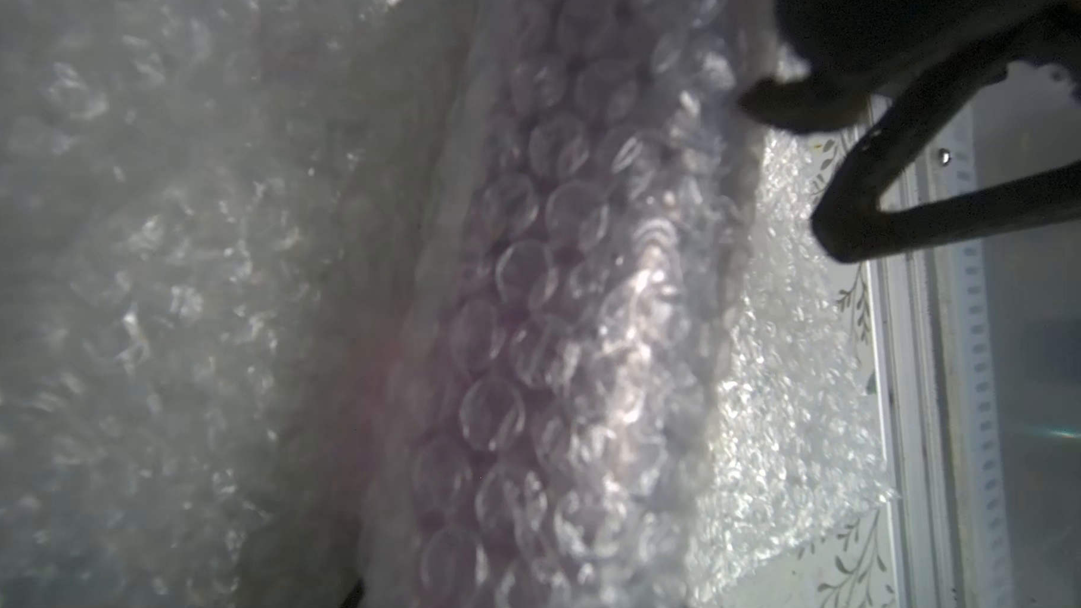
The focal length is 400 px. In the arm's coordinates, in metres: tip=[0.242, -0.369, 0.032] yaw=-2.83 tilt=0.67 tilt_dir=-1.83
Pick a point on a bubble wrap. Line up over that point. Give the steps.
Bubble wrap: at (189, 133)
Where the gripper would land: (485, 533)
Gap right in the picture ~ -0.070 m
Gap up in the picture ~ 0.090 m
Picture right, in the arm's axes = (cos(yaw), sin(yaw)) = (cos(-2.83), sin(-2.83)) = (-0.952, -0.307)
Picture up, in the arm's axes = (-sin(yaw), cos(yaw)) = (0.307, -0.952)
Move = gap right * picture right + gap up * picture up = -0.070 * (-0.952, -0.307) + 0.090 * (0.307, -0.952) = (0.094, -0.064) m
New position = tip + move = (0.242, -0.369) + (0.094, -0.064) = (0.336, -0.433) m
Distance to move = sqrt(0.094**2 + (-0.064)**2) = 0.114 m
Lined up to begin with (within 0.02 m)? 0.114 >= 0.02, so no
